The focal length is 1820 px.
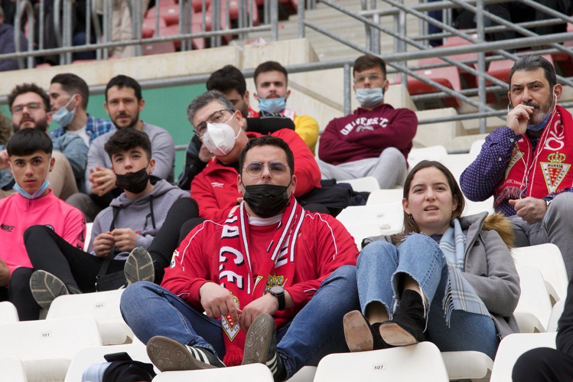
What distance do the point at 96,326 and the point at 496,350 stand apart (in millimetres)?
1664

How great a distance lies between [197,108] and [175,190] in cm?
45

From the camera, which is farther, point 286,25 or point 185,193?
point 286,25

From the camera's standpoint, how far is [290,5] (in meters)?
18.9

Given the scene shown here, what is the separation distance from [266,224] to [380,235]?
1.32 ft

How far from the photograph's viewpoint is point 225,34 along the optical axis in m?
13.8

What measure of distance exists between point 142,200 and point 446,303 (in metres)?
3.65

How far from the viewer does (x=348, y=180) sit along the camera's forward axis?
10078 mm

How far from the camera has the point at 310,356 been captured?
18.1 feet

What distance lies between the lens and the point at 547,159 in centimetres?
751

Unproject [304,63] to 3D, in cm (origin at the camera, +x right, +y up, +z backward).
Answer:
(12, 85, -1211)

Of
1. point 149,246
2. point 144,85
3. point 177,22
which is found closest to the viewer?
point 149,246

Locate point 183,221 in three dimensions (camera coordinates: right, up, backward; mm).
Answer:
(-451, -135, -7945)

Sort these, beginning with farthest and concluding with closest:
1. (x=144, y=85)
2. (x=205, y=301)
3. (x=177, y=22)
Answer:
(x=177, y=22), (x=144, y=85), (x=205, y=301)

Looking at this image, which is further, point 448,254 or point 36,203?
point 36,203

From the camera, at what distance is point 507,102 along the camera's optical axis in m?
13.8

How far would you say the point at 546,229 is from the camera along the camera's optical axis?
23.0ft

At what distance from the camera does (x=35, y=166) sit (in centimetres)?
887

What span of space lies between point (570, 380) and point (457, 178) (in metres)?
5.26

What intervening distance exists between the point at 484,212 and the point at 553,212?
608 millimetres

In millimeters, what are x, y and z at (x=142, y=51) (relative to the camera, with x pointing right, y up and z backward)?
(-1275, 1233, -16078)

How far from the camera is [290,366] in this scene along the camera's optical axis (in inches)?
212

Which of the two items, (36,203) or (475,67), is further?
(475,67)
